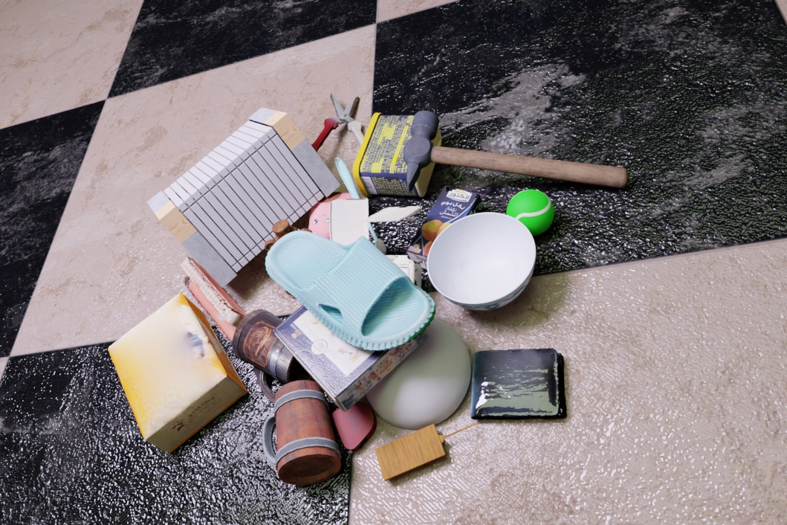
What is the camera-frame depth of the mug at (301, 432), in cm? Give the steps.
Edges: (303, 379), (303, 486)
Real size parallel to the image plane ≈ 13.8 cm
Apparent size = 486 - 379 = 107 px
Focal length ≈ 680 px
Depth = focal length * real size / apparent size = 680 * 13.8 / 107 = 87.7 cm
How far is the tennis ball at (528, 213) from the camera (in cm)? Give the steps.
Edges: (514, 195), (551, 225)
Real size parallel to the image plane ≈ 6.6 cm
Apparent size = sqrt((551 - 514)^2 + (225 - 195)^2) = 48 px
Depth = focal length * real size / apparent size = 680 * 6.6 / 48 = 93.5 cm
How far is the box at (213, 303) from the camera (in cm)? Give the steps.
Edges: (183, 261), (236, 327)
Real size parallel to the image plane ≈ 13.6 cm
Apparent size = sqrt((236 - 183)^2 + (327 - 261)^2) = 85 px
Depth = focal length * real size / apparent size = 680 * 13.6 / 85 = 108.8 cm
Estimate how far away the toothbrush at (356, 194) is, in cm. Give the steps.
Edges: (337, 157), (384, 253)
Real size parallel to the image plane ≈ 16.8 cm
Apparent size = sqrt((384 - 337)^2 + (253 - 157)^2) = 107 px
Depth = focal length * real size / apparent size = 680 * 16.8 / 107 = 106.8 cm
